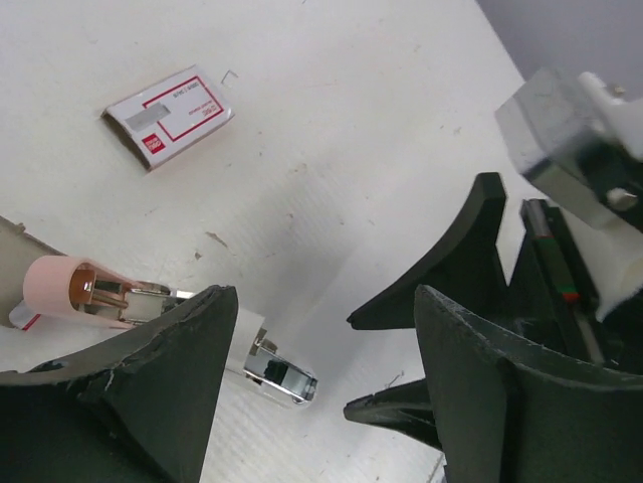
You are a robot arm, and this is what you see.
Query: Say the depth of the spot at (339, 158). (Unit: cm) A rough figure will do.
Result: 31 cm.
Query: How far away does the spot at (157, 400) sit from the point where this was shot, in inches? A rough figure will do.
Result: 3 in.
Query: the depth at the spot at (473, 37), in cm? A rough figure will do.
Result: 48 cm.
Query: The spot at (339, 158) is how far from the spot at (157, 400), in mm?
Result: 255 mm.
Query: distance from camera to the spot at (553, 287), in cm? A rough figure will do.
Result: 14 cm.
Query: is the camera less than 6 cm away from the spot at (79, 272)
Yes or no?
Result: No.
